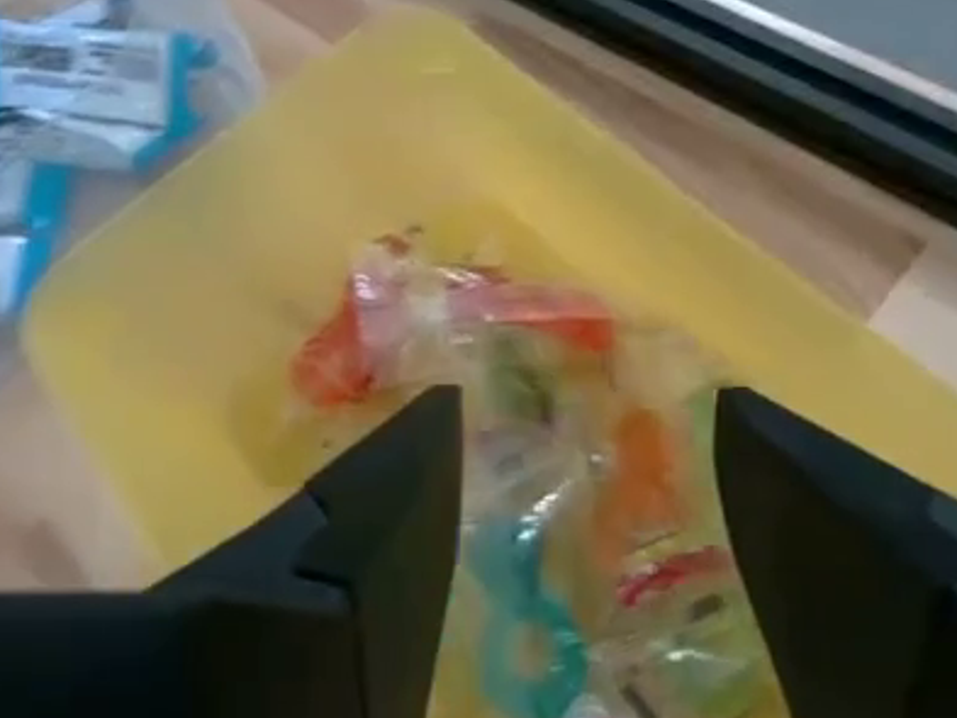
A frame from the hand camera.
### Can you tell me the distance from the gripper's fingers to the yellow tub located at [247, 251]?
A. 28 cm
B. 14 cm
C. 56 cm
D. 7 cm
B

